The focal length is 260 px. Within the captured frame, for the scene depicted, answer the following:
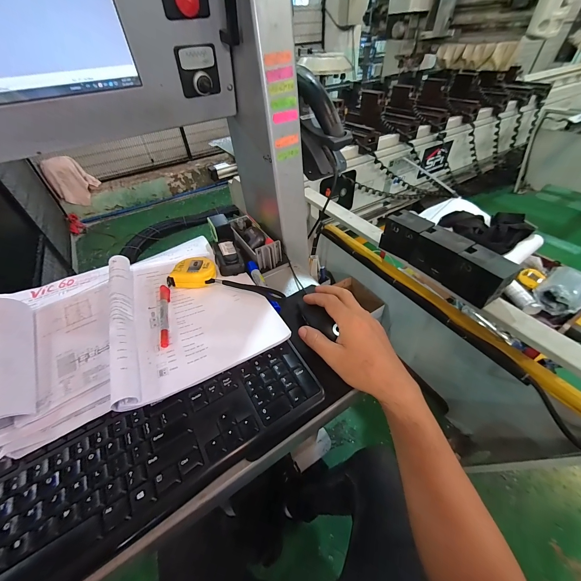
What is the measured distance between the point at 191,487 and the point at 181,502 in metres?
0.015

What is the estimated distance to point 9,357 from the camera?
0.331 m

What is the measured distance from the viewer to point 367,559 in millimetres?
517

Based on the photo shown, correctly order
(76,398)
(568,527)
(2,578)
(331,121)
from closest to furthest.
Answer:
(2,578) < (76,398) < (331,121) < (568,527)

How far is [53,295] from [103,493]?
0.366 m

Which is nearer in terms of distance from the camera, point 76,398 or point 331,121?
point 76,398

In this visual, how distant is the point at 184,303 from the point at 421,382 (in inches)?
53.32

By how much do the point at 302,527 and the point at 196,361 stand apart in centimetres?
112.9

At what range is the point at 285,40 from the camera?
13.92 inches

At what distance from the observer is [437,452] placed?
0.925 ft

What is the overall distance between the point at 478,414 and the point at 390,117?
2.137m

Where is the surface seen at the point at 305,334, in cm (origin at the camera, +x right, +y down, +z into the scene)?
(2.0, 6.0, 35.0)

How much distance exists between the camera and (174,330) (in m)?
0.370

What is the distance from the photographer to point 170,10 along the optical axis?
33.0cm

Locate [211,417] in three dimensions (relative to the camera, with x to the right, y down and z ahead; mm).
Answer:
(-91, 146, 296)

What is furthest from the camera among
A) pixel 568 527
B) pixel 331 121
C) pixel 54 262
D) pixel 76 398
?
pixel 54 262

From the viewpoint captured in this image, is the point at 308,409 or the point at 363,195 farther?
the point at 363,195

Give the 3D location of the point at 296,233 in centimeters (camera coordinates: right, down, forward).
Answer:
(1.2, -11.8, 53.6)

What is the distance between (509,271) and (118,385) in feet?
3.119

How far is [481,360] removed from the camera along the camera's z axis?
1026 mm

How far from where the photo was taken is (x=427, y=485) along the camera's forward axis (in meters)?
0.290

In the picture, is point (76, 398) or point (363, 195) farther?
point (363, 195)

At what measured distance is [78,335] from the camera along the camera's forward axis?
38.0cm
